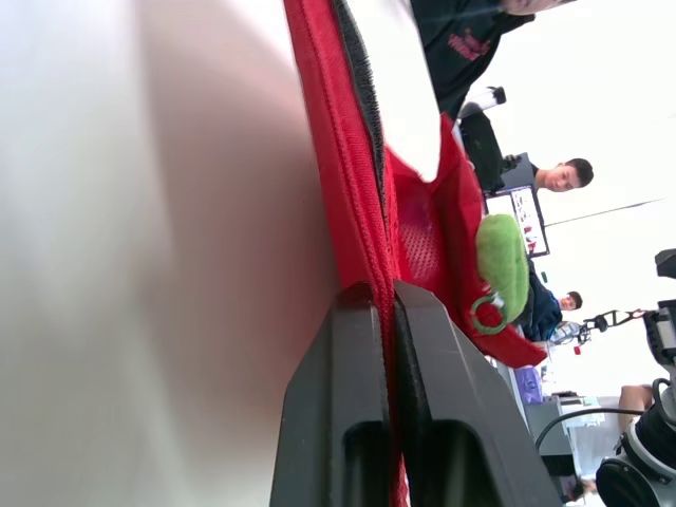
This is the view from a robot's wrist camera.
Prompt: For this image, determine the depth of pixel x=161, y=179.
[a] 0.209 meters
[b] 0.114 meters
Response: [b] 0.114 meters

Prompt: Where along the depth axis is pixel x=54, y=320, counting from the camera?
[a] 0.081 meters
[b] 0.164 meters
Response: [a] 0.081 meters

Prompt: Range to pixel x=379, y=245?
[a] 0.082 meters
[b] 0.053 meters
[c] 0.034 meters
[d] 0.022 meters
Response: [a] 0.082 meters

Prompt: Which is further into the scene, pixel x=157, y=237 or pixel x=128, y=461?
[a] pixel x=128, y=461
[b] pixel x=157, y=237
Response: [b] pixel x=157, y=237

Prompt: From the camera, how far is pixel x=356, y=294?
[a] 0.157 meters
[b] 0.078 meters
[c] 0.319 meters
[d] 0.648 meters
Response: [b] 0.078 meters

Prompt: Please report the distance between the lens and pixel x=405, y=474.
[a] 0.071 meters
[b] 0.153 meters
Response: [a] 0.071 meters

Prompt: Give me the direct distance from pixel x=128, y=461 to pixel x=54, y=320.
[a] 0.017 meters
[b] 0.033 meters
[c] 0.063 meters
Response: [b] 0.033 meters

